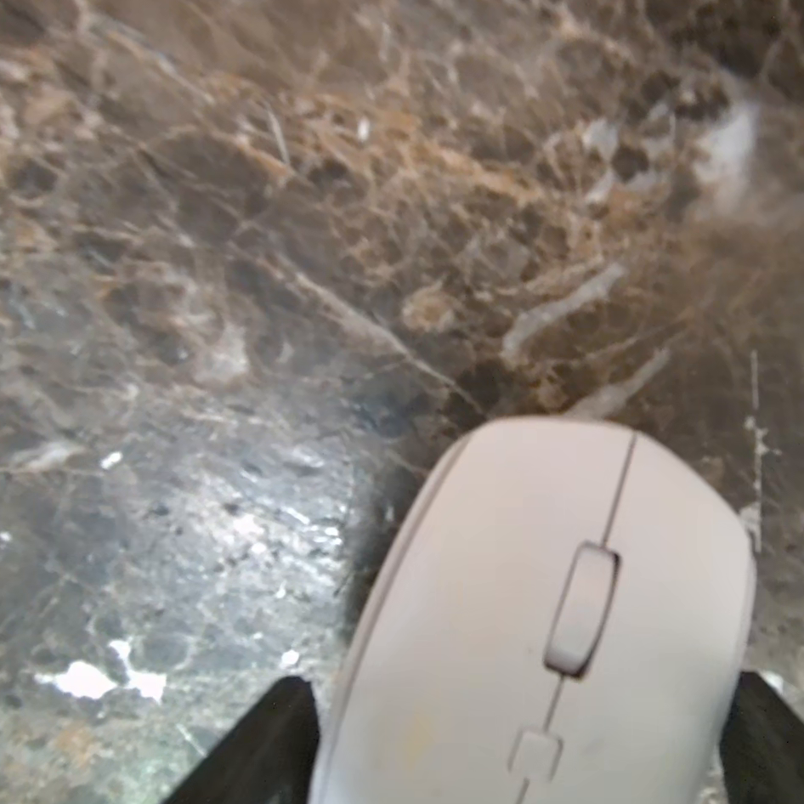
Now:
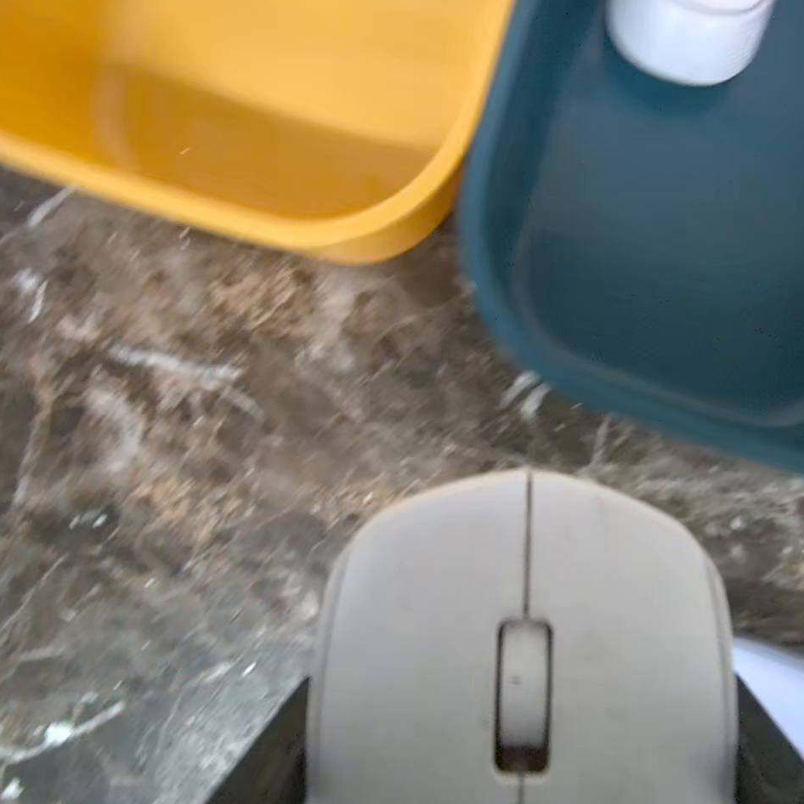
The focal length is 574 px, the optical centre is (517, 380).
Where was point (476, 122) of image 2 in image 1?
out of view
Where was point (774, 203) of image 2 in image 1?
out of view
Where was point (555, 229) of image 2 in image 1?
out of view
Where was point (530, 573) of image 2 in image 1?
moved
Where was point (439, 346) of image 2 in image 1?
out of view
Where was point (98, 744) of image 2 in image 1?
out of view
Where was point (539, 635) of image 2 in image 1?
moved
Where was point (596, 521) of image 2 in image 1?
moved
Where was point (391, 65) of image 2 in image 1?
out of view
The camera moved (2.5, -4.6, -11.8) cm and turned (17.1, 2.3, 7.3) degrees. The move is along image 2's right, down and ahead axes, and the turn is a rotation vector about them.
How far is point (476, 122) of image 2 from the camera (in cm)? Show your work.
Same point in image 1: out of view, so can't triangulate
Depth by eye ≈ 15.6 cm
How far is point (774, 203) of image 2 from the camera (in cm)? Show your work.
Same point in image 1: out of view, so can't triangulate
Depth by eye ≈ 22.5 cm
